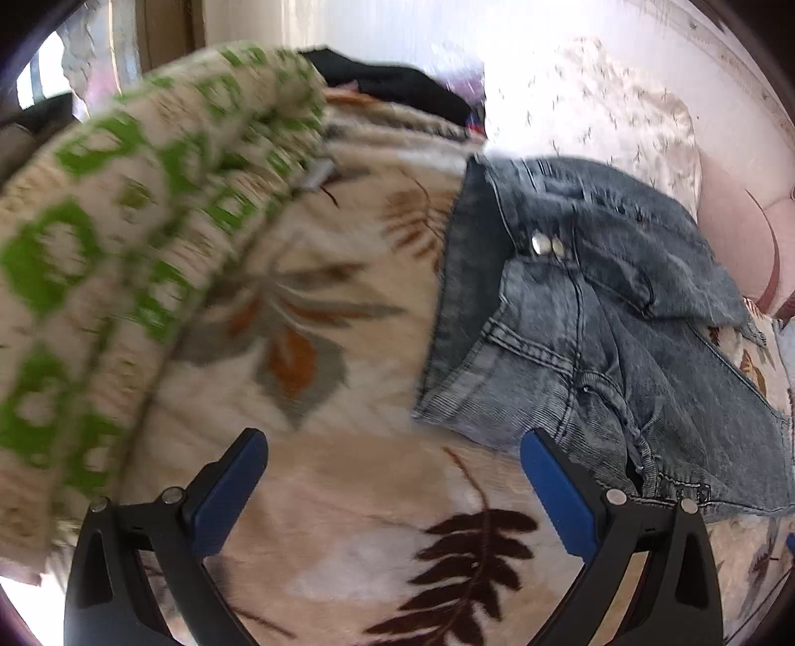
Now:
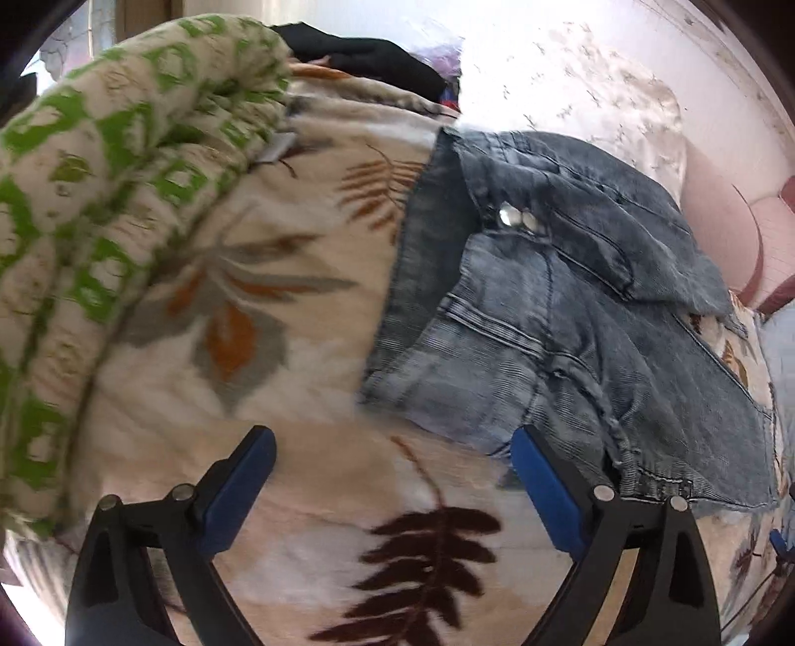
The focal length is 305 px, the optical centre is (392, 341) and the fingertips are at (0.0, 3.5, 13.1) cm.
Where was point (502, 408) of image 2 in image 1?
[539, 421]
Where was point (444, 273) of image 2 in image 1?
[483, 298]
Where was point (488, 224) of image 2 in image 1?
[521, 251]
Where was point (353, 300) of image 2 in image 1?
[403, 325]
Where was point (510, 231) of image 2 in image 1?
[540, 259]
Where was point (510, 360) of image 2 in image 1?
[545, 378]
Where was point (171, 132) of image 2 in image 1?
[221, 161]
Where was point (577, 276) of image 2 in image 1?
[602, 298]
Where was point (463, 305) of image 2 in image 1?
[502, 329]
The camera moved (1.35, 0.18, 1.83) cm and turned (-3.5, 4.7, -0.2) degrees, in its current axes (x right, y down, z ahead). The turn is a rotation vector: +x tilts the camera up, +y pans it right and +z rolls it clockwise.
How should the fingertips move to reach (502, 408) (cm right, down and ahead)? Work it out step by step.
In image 1: (539, 421)
Lens distortion: too large to triangulate
Depth ≈ 12.2 cm
Right of the camera ≈ 4.7 cm
Down from the camera ≈ 2.9 cm
From the fingertips = (right, down, depth) - fingertips = (4.7, 2.9, 12.2) - (0.0, 3.5, 13.1) = (4.7, -0.6, -0.9) cm
Is that point where the fingertips would close? maybe
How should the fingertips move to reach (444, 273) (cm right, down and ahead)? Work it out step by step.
In image 1: (483, 298)
Lens distortion: too large to triangulate
Depth ≈ 17.5 cm
Right of the camera ≈ 3.1 cm
Down from the camera ≈ -4.0 cm
From the fingertips = (right, down, depth) - fingertips = (3.1, -4.0, 17.5) - (0.0, 3.5, 13.1) = (3.1, -7.5, 4.4) cm
Is that point where the fingertips would close? no
